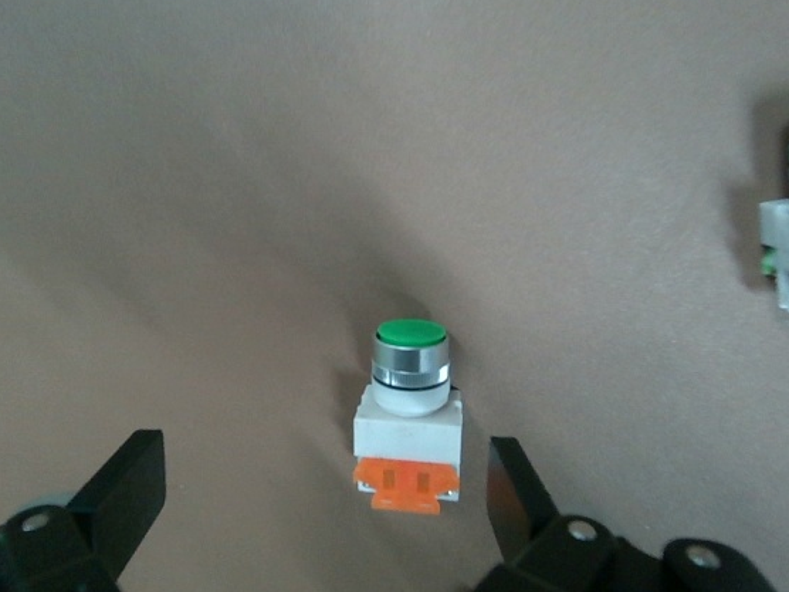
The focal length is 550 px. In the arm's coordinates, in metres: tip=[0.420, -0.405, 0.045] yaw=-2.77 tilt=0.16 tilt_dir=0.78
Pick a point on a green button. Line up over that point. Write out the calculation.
Green button: pixel (406, 413)
Spot straight below the gripper: (356, 397)
Gap right in the picture ≈ 0.021 m
Gap up in the picture ≈ 0.008 m, after correcting for the viewing angle (in raw pixels, the point is below the landing spot)
Picture right, in the arm's axes = (cos(yaw), sin(yaw)) = (cos(-2.77), sin(-2.77)) = (-0.932, -0.363)
Picture up, in the arm's axes = (-sin(yaw), cos(yaw)) = (0.363, -0.932)
Move = gap right × picture right + gap up × picture up = 0.021 × (-0.932, -0.363) + 0.008 × (0.363, -0.932) = (-0.017, -0.015) m
New position = tip + move = (0.420, -0.405) + (-0.017, -0.015) = (0.403, -0.420) m
Length of the move = √((-0.017)² + (-0.015)²) = 0.023 m
Lined up to begin with (within 0.02 m)? 0.023 ≥ 0.02, so no
